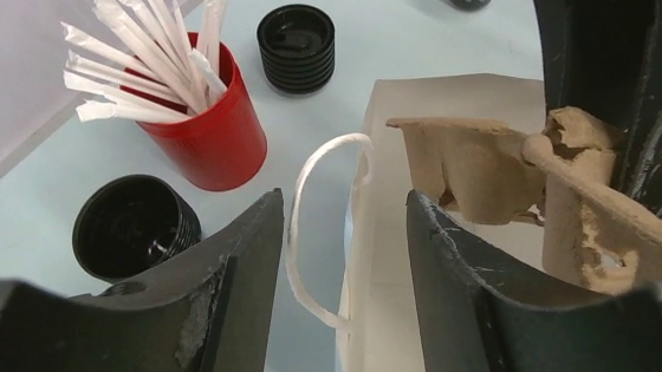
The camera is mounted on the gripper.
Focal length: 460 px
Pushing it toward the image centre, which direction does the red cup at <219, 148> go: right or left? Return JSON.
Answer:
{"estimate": "right"}
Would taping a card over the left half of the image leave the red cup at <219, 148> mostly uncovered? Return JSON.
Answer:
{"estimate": "no"}
